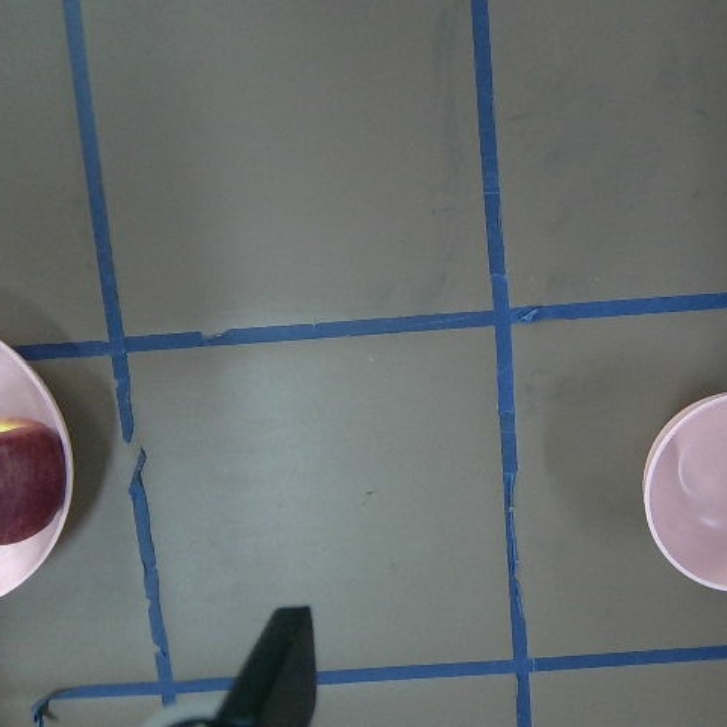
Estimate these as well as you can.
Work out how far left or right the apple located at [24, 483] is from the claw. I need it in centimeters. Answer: 26.3 to the left
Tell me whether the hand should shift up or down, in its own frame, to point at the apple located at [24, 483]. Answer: down
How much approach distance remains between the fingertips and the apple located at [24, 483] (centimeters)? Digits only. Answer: 22.6
